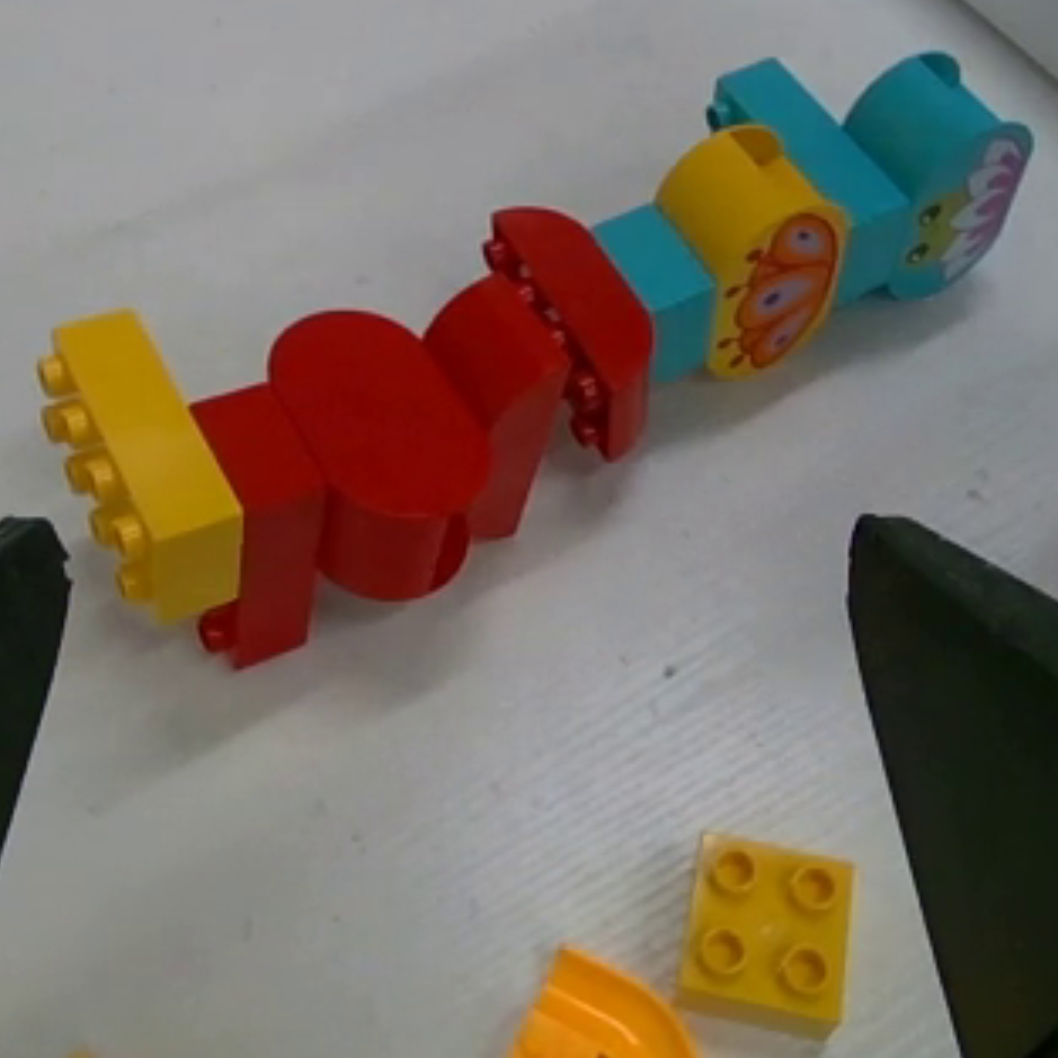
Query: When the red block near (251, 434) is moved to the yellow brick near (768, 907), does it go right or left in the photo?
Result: right
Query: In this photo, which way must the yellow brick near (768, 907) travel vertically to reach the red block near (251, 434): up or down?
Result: up
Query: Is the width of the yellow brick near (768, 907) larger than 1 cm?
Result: yep
